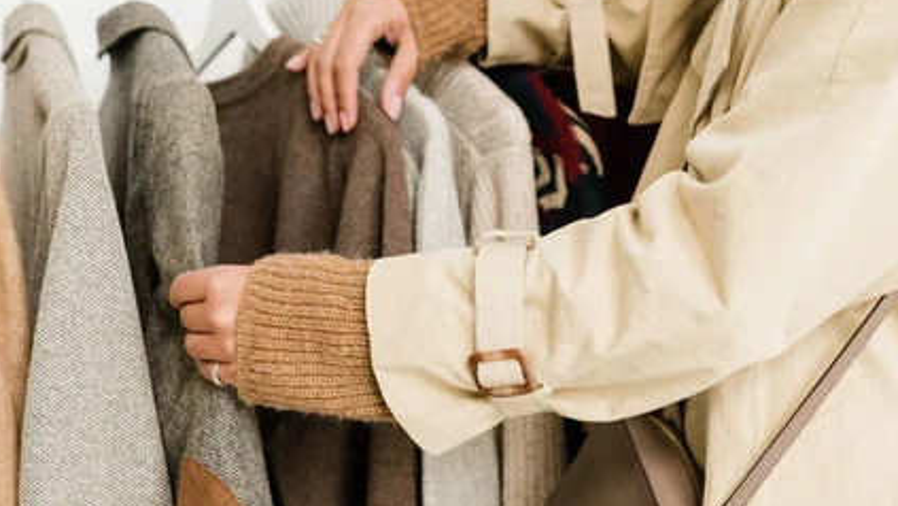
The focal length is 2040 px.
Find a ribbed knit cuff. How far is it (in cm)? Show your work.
Position in the image: (308, 339)
Edge pixels: (281, 256), (334, 415)
Span in pixels = sqrt((334 - 281)**2 + (415 - 256)**2) = 168 px
Real span ~ 12.2 cm
Depth = focal length * real span / span in pixels = 2040 * 12.2 / 168 = 148.1 cm
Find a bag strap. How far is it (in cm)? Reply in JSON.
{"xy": [799, 419], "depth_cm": 141.5}
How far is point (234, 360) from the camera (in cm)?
148.6
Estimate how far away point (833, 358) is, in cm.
141.9
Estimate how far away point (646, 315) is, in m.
1.374
